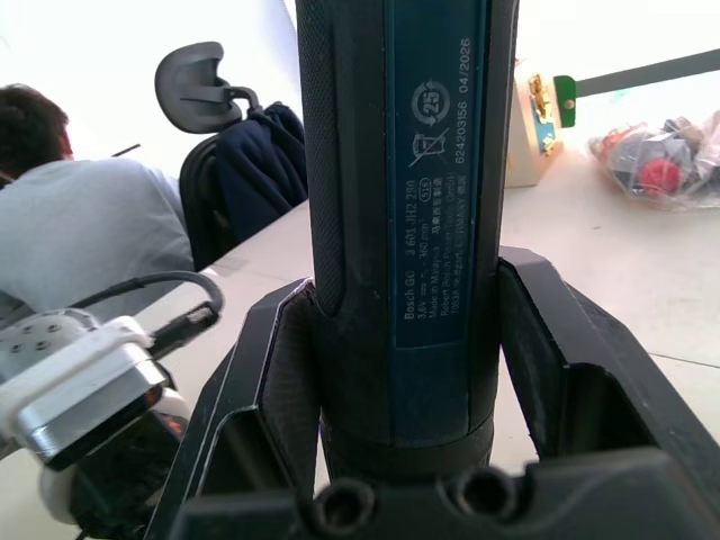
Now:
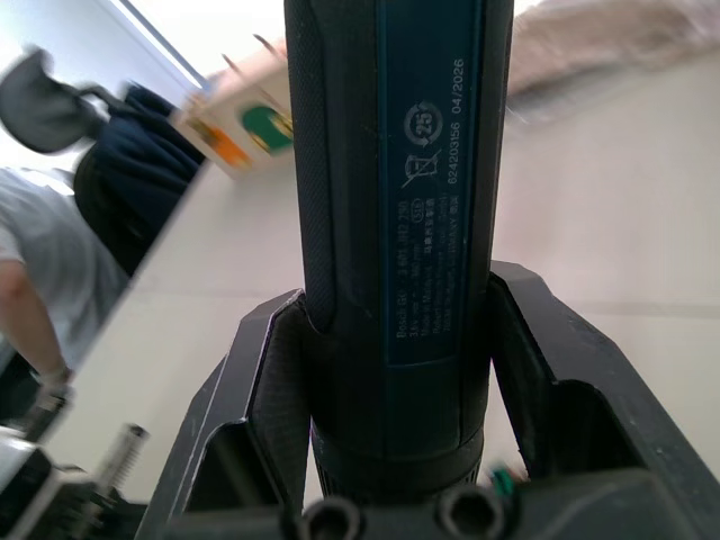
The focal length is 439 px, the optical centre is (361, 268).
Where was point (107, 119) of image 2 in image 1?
[243, 118]
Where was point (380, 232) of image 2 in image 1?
moved
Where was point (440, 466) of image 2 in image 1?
on the gripper
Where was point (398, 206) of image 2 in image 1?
moved
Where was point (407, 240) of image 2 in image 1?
moved
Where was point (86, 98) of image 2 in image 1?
[229, 99]
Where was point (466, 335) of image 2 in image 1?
on the gripper
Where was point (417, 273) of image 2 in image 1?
moved
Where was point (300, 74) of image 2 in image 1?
on the gripper
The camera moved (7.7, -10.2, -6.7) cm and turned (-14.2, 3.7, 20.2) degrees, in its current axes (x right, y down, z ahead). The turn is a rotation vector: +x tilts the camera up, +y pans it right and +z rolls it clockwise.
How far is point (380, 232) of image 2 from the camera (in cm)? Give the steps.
In image 1: it moved, so can't triangulate
Depth by eye ≈ 6.5 cm
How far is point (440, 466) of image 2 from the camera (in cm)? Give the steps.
In image 1: it moves with the camera, so can't triangulate
Depth by eye ≈ 8.3 cm
